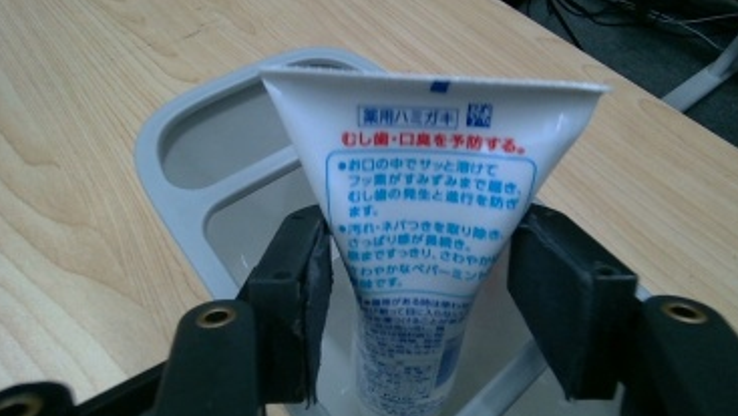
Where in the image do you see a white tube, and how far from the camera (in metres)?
(427, 195), 0.081 metres

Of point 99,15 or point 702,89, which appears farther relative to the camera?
point 702,89

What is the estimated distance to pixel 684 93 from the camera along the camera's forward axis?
127.1 centimetres

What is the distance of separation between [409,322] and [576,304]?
3.4cm

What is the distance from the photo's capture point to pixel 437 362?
0.10 meters

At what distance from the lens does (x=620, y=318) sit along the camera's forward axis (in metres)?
0.07

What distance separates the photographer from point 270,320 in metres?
0.07

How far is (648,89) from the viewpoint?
4.315 feet

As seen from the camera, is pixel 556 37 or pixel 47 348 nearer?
pixel 47 348

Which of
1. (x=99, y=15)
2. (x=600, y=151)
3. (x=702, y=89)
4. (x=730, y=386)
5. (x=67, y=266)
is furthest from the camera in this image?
(x=702, y=89)

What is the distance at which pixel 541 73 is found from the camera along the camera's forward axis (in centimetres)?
31.6

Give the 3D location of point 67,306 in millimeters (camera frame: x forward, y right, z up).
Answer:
(210, -142, -47)

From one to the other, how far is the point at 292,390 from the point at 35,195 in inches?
9.55

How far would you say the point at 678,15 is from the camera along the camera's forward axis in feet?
4.95

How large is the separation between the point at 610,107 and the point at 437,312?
275mm

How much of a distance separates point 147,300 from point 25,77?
0.642 ft

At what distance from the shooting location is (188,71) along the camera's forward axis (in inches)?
11.93

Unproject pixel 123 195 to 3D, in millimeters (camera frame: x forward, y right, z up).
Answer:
(245, -135, 7)
